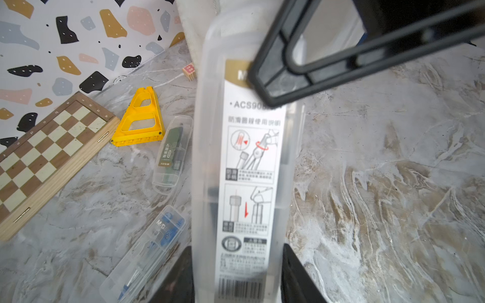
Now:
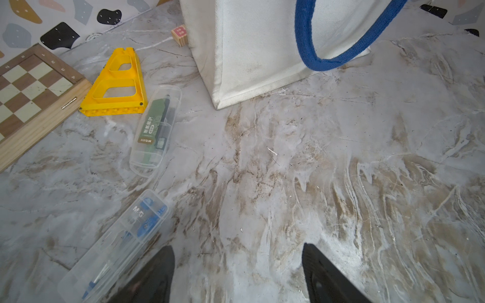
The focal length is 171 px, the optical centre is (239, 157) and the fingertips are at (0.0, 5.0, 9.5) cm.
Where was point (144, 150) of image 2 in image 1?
[164, 172]
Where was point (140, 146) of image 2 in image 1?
[160, 169]
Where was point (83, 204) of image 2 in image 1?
[115, 220]
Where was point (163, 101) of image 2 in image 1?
[178, 129]
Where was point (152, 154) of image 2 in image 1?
[170, 175]
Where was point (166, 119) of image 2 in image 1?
[181, 144]
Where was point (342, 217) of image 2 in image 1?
[340, 222]
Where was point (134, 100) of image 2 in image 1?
[154, 130]
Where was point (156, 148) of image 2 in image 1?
[173, 169]
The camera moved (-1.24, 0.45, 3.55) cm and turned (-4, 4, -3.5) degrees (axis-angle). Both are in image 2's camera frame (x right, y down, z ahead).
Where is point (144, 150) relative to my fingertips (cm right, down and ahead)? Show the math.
In image 1: (164, 172)
Lens distortion: small
Corrected for the turn = (164, 172) rotated by (4, -4, 3.5) degrees = (149, 155)
Parallax in x = 149 - 144 = 5 px, too small to triangulate
Depth ≈ 22.8 cm
Right of the camera = (x - centre x) * depth / focal length = (144 - 239) * 22.8 / 171 = -12.7 cm
Down from the camera = (y - centre y) * depth / focal length = (150 - 157) * 22.8 / 171 = -0.9 cm
Offset = (right, down, depth) - fingertips = (-12.7, -0.9, 22.8) - (0.0, 5.0, 9.5) = (-12.7, -5.9, 13.3) cm
Between the fingers? no
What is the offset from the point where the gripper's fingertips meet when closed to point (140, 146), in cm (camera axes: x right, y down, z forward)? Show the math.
In image 1: (160, 169)
Lens distortion: small
Corrected for the turn = (160, 169) rotated by (4, -4, 3.5) degrees = (145, 152)
Parallax in y = 152 - 146 = 6 px, too small to triangulate
Depth ≈ 23.0 cm
Right of the camera = (x - centre x) * depth / focal length = (140 - 239) * 23.0 / 171 = -13.3 cm
Down from the camera = (y - centre y) * depth / focal length = (146 - 157) * 23.0 / 171 = -1.5 cm
Offset = (right, down, depth) - fingertips = (-13.3, -1.5, 23.0) - (0.0, 5.0, 9.5) = (-13.3, -6.5, 13.5) cm
Between the fingers? no
